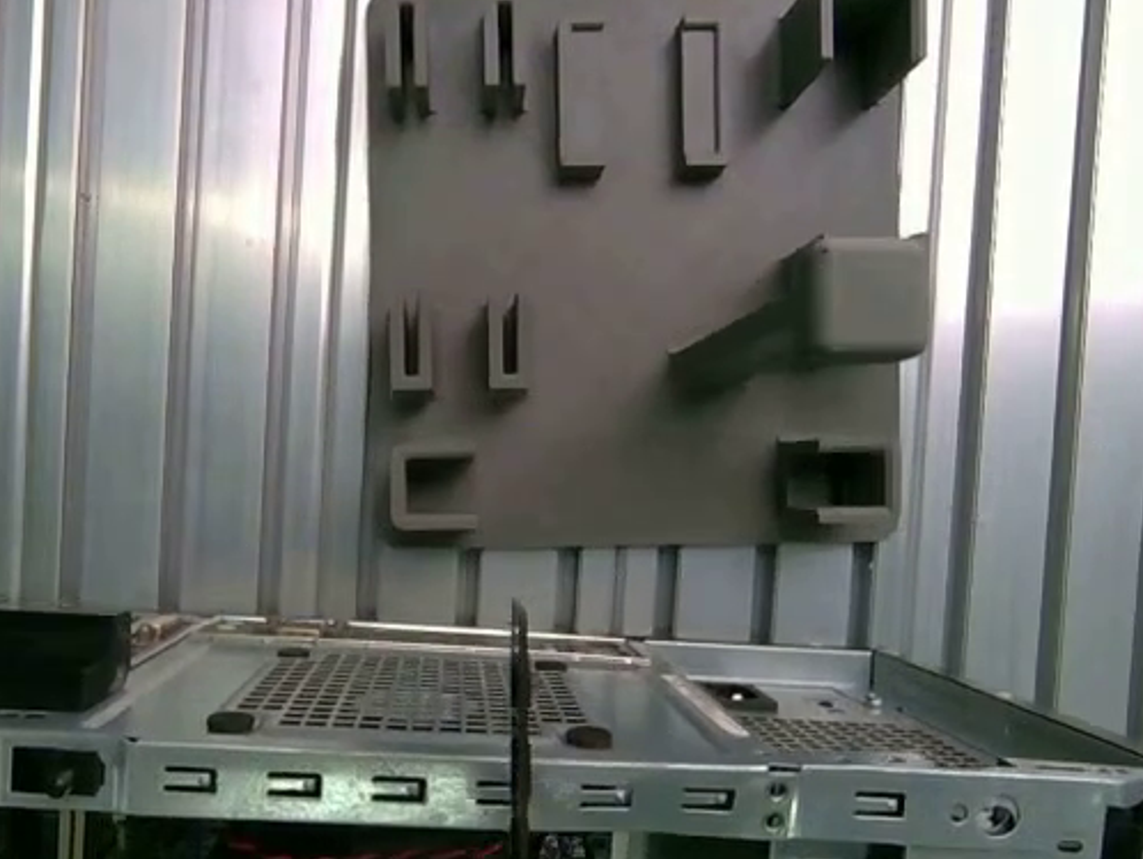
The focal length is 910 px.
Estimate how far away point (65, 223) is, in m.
0.352
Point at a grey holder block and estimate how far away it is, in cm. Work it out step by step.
Pixel: (857, 17)
Edge pixels: (779, 36), (926, 36)
Apparent size = 926 - 779 = 147 px
Actual size ≈ 5.2 cm
Depth = focal length · actual size / apparent size = 910 · 5.2 / 147 = 32.2 cm
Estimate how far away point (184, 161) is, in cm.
35.2
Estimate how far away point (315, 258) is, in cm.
35.5
